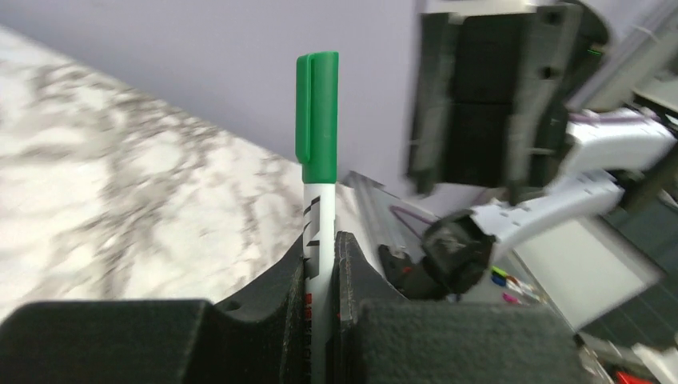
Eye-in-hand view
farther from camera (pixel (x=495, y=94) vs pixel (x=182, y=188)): pixel (x=182, y=188)
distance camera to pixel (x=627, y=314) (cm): 176.7
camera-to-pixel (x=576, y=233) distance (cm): 223.6
